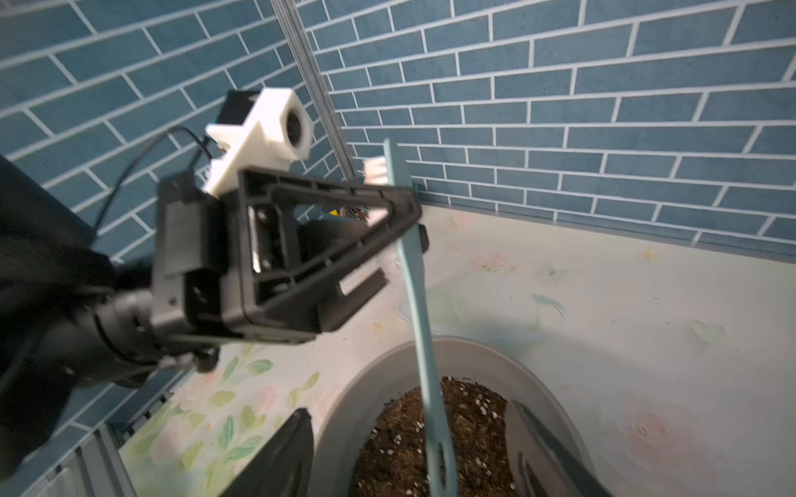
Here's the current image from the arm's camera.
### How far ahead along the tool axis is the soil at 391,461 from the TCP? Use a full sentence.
The soil at 391,461 lies ahead of the gripper tips, along the gripper axis, by 9.0 cm.

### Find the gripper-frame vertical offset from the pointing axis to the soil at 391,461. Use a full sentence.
The up/down offset of the soil at 391,461 from the tool axis, in the gripper's frame, is 18.6 cm down.

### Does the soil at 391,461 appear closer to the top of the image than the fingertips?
No.

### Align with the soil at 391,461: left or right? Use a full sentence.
For alignment with the soil at 391,461, the direction of travel is left.

